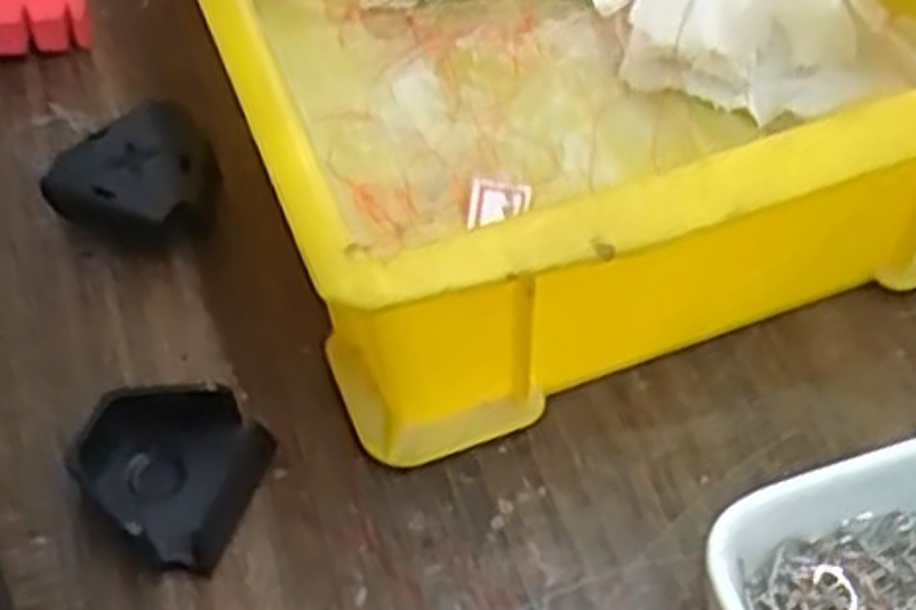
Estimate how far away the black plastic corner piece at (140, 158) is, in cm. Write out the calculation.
Endpoints: (41, 178), (218, 176)
Physical span ≈ 4.5 cm
Apparent span = sqrt((218 - 41)^2 + (178 - 176)^2) = 177 px
Focal length ≈ 1240 px
Depth = focal length * physical span / apparent span = 1240 * 4.5 / 177 = 31.5 cm
